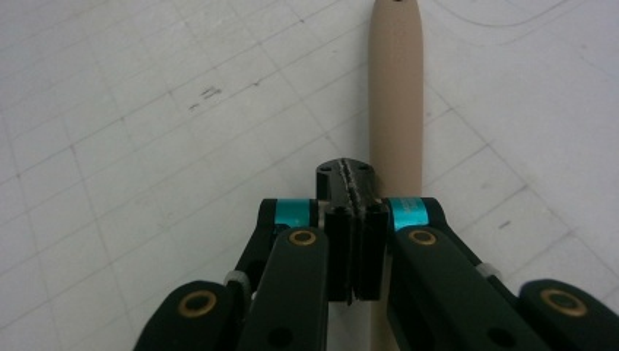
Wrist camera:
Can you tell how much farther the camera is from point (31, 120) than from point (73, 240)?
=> 24 mm
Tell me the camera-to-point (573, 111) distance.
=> 122 mm
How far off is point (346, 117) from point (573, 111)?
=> 87 mm
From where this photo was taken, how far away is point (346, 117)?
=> 130 mm
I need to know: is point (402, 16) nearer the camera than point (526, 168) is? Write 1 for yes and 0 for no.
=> 0
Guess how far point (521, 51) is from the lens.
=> 135 mm
